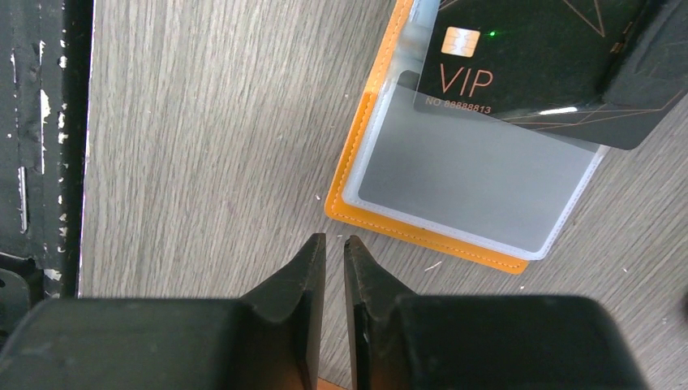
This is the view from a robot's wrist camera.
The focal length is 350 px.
Which of the black credit card at pixel [519, 66] and the black rail at pixel [40, 146] is at the greater distance from the camera? Return JSON.
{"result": "black rail"}
Which of the spot at pixel [189, 292] and the spot at pixel [490, 246] is at the greater distance from the camera? Return JSON.
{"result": "spot at pixel [189, 292]"}
How far off is the card holder at pixel [454, 175] from whoever took this picture? (Unit: inches) Return JSON.
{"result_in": 5.7}
How far from the camera would you say the spot at pixel [238, 43] is? (Unit: inches) Return JSON.
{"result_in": 5.4}
What is the direct line distance between the black rail at pixel [40, 146] and the black credit card at pixel [519, 66]? (Unit: inches) Return JSON.
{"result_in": 8.0}
If I'm looking through this camera, how far away is the spot at pixel [359, 128]? (Unit: inches) Return JSON.
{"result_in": 5.8}
